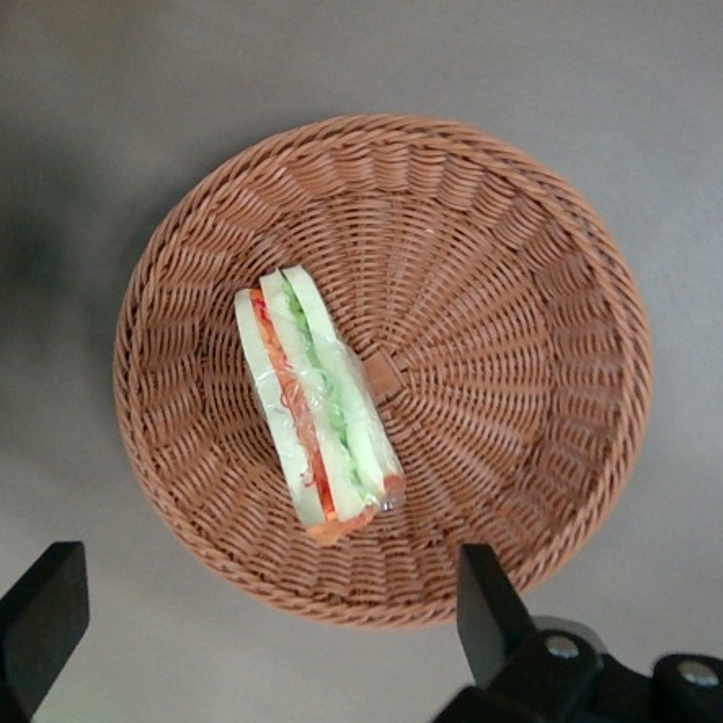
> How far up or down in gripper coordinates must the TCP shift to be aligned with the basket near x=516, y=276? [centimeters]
It's 6.0 centimeters up.
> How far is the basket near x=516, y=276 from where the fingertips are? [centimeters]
About 25.6 centimeters straight-line.
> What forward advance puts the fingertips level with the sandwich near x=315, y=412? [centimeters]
Close to 14.7 centimeters.
